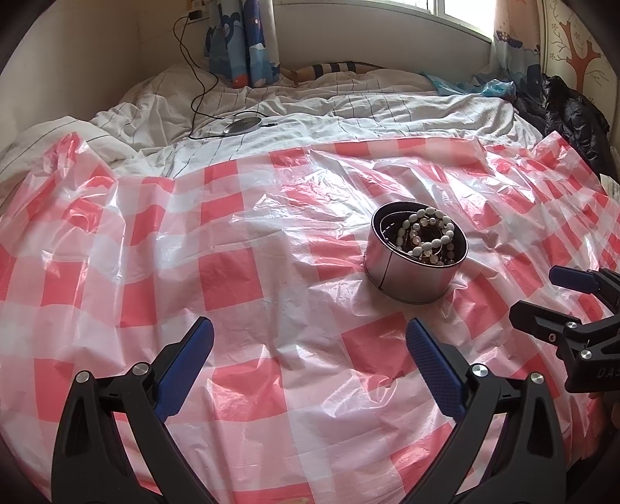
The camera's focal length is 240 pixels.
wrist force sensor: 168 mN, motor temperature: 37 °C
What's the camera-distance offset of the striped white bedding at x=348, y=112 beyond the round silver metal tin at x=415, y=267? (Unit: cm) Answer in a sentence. The striped white bedding at x=348, y=112 is 40.5 centimeters farther back.
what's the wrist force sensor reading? 168 mN
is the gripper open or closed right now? the gripper is open, with a wide gap between its fingers.
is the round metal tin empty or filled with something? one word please filled
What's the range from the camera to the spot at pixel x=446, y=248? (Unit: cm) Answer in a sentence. The spot at pixel x=446, y=248 sits about 20.3 centimeters away.
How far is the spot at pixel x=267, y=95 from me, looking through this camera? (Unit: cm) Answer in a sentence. I'd say 65.1 centimeters.
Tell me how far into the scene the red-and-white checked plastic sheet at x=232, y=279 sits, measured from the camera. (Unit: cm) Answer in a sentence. The depth is 21.8 centimeters.
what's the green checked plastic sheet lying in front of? it's red and white, not green; it's in front of the bedding
